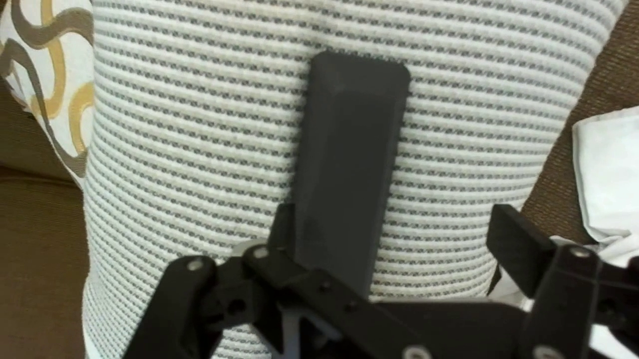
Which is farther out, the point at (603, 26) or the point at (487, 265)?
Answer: point at (487, 265)
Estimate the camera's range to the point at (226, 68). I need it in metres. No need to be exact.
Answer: 0.17
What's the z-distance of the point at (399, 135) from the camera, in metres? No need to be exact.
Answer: 0.17
